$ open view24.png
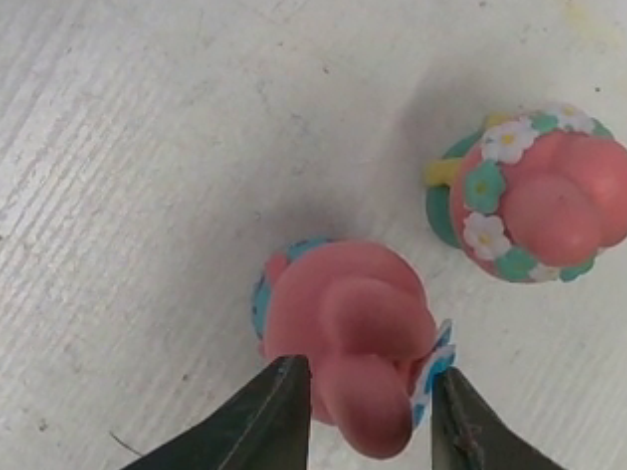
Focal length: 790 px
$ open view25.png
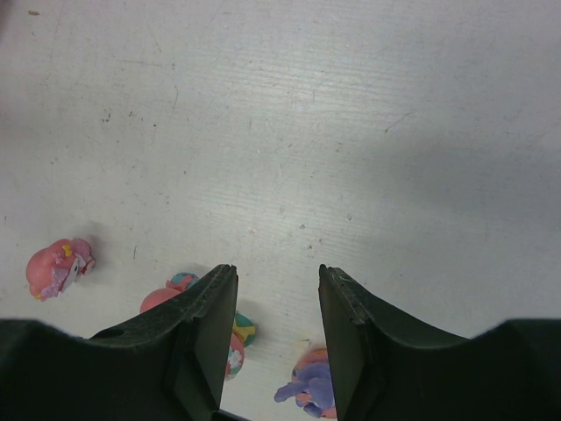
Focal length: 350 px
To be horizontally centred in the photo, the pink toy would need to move right.
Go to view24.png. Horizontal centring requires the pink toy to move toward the left.
